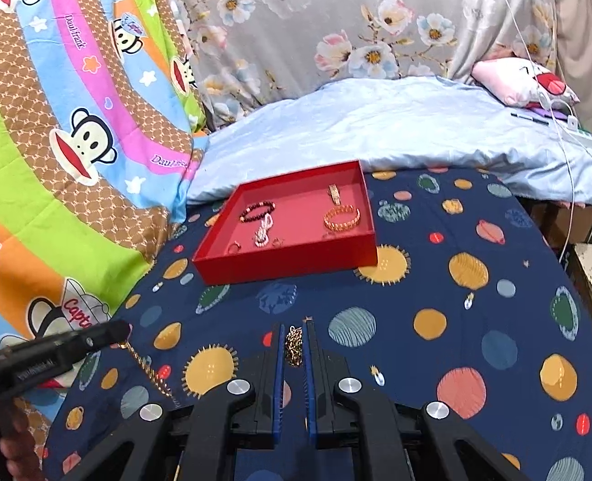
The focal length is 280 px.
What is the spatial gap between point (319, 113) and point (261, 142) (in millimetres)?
291

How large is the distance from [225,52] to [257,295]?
119.9 cm

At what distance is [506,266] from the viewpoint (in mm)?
272

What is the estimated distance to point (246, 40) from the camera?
1015 mm

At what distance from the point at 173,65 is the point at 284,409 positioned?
1.235 metres

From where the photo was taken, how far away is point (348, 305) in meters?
0.301

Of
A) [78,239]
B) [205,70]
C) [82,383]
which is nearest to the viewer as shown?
[82,383]

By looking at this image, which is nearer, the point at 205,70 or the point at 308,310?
the point at 308,310

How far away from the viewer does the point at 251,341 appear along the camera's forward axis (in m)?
0.297

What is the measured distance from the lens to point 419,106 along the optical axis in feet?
2.676

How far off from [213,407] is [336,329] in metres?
0.231

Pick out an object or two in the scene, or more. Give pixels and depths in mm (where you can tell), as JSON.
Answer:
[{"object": "dark bead bracelet", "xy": [257, 211]}, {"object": "pale blue pillow", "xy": [384, 129], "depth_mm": 659}, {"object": "colourful monkey-print quilt", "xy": [42, 138]}, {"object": "red tray", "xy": [288, 266], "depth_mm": 351}, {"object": "gold bangle", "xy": [341, 219]}]

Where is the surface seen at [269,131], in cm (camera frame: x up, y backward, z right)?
(36.6, -89.9, -8.8)

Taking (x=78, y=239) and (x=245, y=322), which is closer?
(x=245, y=322)

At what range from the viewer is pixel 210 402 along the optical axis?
0.216 ft

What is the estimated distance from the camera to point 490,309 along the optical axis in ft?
0.777

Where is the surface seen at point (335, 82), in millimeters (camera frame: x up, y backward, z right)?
(721, -1139, 179)

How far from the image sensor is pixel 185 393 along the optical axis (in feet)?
0.839
